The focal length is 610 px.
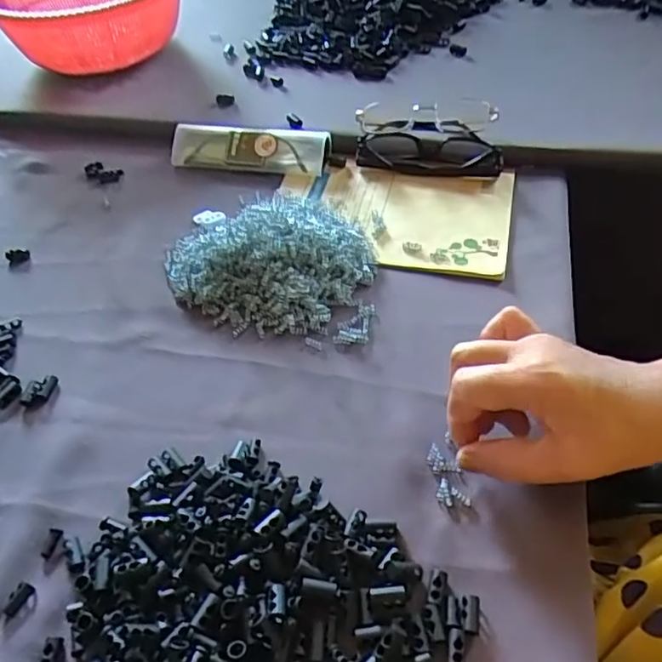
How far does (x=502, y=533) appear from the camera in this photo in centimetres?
34.1

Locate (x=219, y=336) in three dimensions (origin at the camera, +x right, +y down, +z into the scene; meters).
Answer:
(-0.084, 0.004, 0.461)

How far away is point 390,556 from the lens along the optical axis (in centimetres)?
33.5

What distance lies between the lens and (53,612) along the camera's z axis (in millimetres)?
334

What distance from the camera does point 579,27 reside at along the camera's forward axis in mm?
749

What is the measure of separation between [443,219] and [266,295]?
0.172m

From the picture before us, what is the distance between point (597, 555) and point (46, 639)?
34.4cm

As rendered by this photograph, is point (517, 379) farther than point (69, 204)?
No

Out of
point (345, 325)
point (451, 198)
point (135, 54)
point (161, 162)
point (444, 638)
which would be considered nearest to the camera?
point (444, 638)

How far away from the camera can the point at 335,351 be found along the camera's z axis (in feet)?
1.453

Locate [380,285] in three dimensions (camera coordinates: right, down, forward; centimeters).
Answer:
(3.9, -3.6, 48.4)

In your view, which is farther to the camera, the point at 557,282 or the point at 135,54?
the point at 135,54

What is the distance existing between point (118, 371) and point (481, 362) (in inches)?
10.19

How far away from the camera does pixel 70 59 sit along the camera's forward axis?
0.688 metres

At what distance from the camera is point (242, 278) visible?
1.563 feet

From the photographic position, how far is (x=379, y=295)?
1.564 feet

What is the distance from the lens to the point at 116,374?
1.453 feet

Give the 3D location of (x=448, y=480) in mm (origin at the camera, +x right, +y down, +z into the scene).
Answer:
(71, 91, 372)

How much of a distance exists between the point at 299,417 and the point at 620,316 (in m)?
0.432

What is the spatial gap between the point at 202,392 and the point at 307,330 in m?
0.089

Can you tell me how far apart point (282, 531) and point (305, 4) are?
67.4 cm

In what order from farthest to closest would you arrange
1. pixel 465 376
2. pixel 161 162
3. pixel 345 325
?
pixel 161 162, pixel 345 325, pixel 465 376

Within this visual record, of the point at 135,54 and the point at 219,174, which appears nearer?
the point at 219,174
